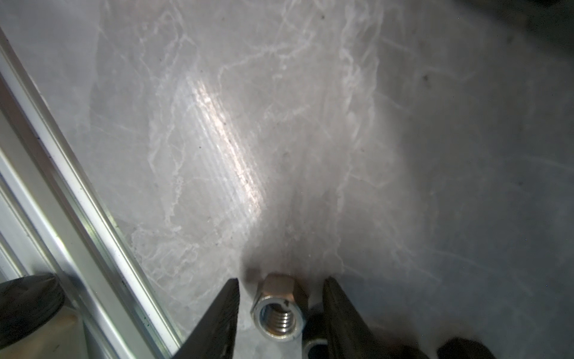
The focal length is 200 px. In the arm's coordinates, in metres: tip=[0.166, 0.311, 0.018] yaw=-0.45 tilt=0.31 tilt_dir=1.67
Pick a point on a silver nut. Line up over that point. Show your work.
Silver nut: pixel (279, 303)
Spot straight below the gripper: (278, 289)
Error right in the picture ≈ 0.001 m
Error up in the picture ≈ -0.003 m
Picture right, in the arm's axes = (cos(yaw), sin(yaw)) = (cos(-0.45), sin(-0.45)) = (0.900, -0.435)
Picture up, in the arm's axes = (-sin(yaw), cos(yaw)) = (0.435, 0.900)
Move = error right * picture right + error up * picture up = 0.001 * (0.900, -0.435) + (-0.003) * (0.435, 0.900) = (0.000, -0.003) m
New position = tip + move = (0.166, 0.311) + (0.000, -0.003) = (0.166, 0.308) m
Length of the move = sqrt(0.000^2 + (-0.003)^2) = 0.003 m
Already lined up (within 0.02 m)? 0.003 < 0.02, so yes
